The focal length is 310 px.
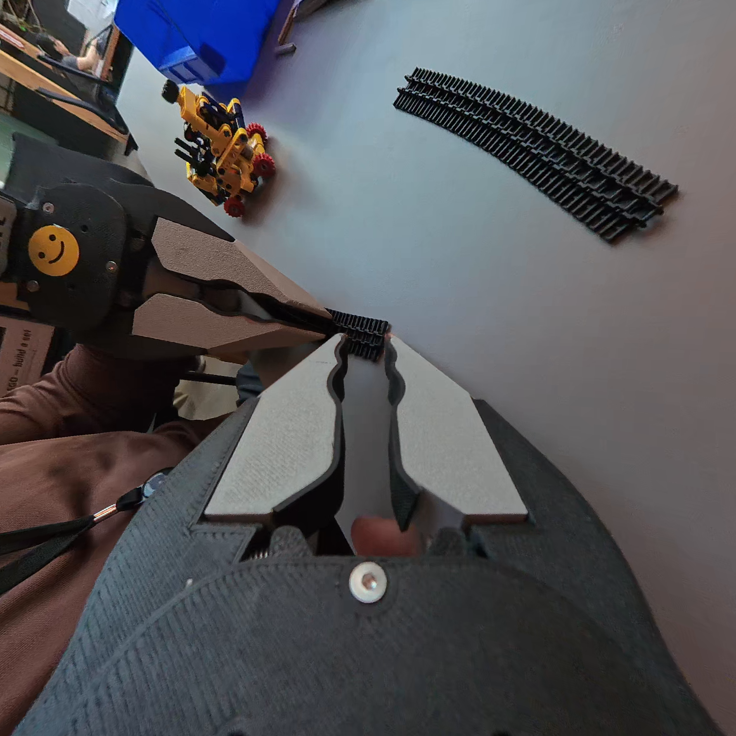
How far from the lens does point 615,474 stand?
93 millimetres

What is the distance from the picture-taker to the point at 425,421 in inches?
3.42

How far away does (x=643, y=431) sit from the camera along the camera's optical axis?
3.59 inches

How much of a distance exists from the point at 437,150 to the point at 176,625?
0.644ft

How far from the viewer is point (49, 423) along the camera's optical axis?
13.32 inches

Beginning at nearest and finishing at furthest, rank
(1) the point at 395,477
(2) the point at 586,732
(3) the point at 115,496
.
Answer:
(2) the point at 586,732 → (1) the point at 395,477 → (3) the point at 115,496

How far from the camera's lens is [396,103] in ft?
0.598

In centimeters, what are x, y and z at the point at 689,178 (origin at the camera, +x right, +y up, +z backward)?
(9.7, 5.7, -9.4)

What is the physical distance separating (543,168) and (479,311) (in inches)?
2.36

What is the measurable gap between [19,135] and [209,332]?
7.186 feet

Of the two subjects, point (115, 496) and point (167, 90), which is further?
point (115, 496)

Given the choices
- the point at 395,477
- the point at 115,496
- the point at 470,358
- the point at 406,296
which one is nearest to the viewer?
the point at 395,477

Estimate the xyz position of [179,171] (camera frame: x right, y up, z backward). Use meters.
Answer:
(-0.275, 0.285, -0.455)

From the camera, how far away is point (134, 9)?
0.386m

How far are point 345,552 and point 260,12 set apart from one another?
1.618 feet

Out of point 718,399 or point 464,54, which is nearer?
point 718,399

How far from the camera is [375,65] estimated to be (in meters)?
0.204

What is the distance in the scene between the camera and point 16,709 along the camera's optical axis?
0.161 meters

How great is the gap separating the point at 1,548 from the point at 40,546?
2.1 centimetres

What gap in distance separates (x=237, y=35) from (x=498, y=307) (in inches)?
15.90

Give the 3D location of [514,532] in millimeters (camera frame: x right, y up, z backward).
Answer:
(29, -32, -61)

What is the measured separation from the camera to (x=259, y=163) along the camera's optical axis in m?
0.256

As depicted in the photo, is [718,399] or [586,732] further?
[718,399]
